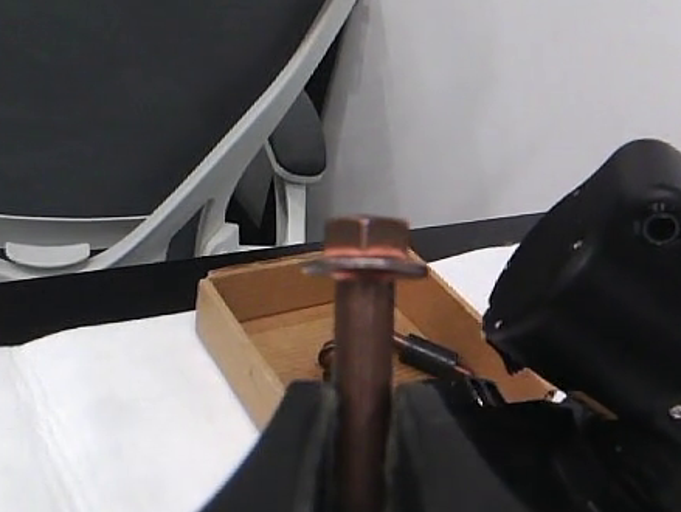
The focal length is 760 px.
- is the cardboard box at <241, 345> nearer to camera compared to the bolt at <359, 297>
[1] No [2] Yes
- 1
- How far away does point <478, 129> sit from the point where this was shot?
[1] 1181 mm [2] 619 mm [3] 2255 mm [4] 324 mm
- 1
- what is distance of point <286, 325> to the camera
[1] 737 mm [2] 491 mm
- 2
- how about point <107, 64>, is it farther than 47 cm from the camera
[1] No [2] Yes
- 2
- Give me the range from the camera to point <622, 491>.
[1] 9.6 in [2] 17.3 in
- 1
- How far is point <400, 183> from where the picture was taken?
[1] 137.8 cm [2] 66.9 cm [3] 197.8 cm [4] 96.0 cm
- 1
